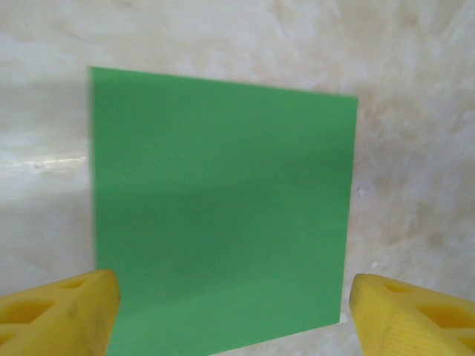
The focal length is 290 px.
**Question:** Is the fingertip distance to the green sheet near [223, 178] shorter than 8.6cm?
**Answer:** No.

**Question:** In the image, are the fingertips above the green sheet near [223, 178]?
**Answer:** No.

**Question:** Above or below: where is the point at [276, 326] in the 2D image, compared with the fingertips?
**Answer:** Below.

